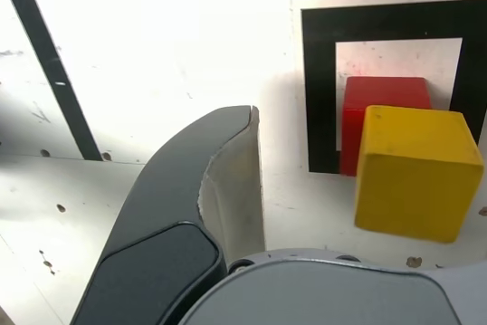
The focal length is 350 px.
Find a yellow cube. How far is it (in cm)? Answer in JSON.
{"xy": [415, 175], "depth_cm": 13.1}
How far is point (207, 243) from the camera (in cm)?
7.0
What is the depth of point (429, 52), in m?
0.180
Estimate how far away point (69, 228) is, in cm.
36.0
